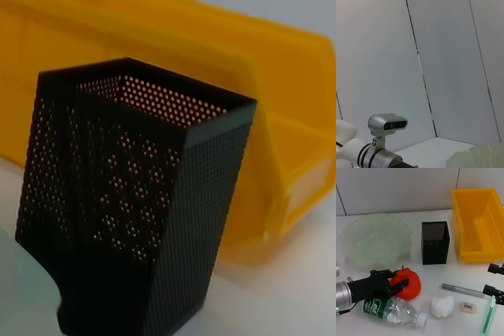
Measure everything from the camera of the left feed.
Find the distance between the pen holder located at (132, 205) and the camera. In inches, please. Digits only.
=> 10.0
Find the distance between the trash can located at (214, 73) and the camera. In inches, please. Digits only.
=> 13.3
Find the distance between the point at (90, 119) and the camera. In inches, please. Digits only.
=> 10.0
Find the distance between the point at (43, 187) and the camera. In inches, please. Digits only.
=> 10.8
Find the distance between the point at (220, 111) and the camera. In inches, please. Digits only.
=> 11.9
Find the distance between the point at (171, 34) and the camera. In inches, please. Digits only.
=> 13.5
